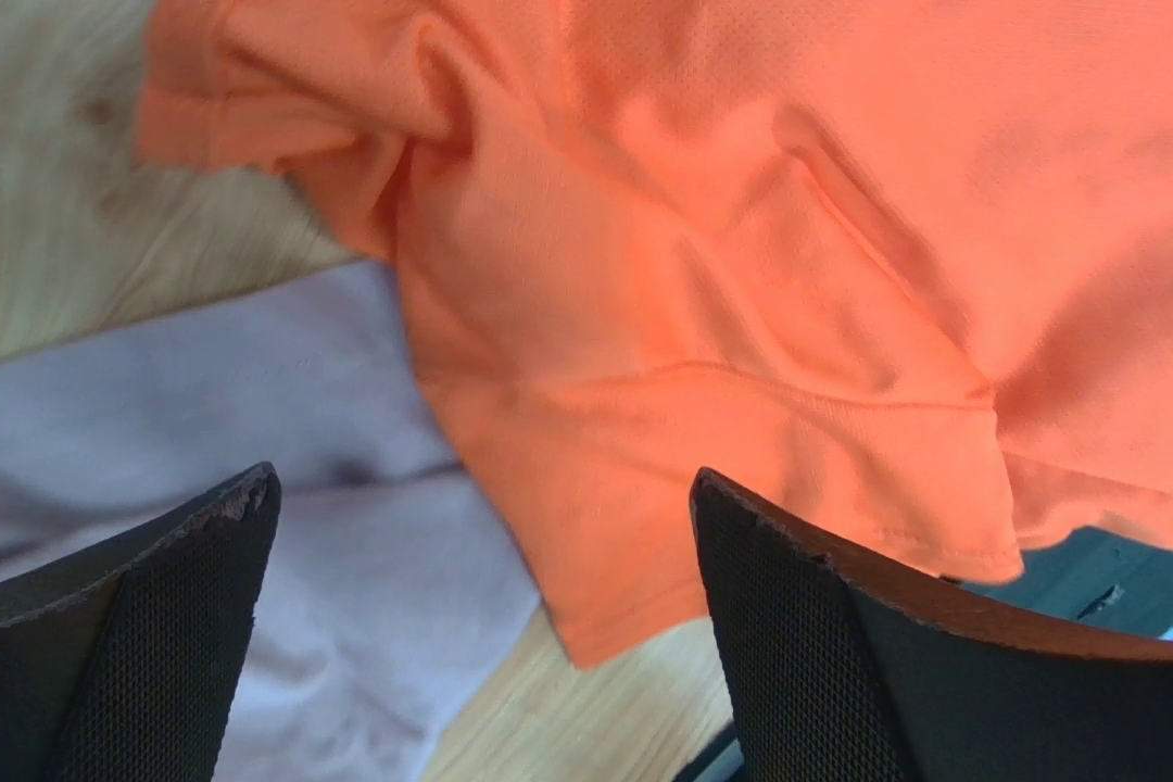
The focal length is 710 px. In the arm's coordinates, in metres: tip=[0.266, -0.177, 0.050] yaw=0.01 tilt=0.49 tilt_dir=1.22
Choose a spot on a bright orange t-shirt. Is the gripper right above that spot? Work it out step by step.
Bright orange t-shirt: at (769, 226)
Spot straight below the gripper: (462, 421)
Offset right in the picture ≈ 0.073 m
Offset up in the picture ≈ 0.047 m
Picture right, in the arm's axes = (cos(yaw), sin(yaw)) = (cos(0.01), sin(0.01)) = (1.000, 0.010)
Picture up, in the arm's axes = (-sin(yaw), cos(yaw)) = (-0.010, 1.000)
Move = offset right × picture right + offset up × picture up = 0.073 × (1.000, 0.010) + 0.047 × (-0.010, 1.000) = (0.073, 0.048) m
Target = tip + move = (0.266, -0.177) + (0.073, 0.048) = (0.339, -0.129) m
Distance to move = √(0.073² + 0.048²) = 0.087 m
Lined up (within 0.02 m)? 0.087 ≥ 0.02, so no
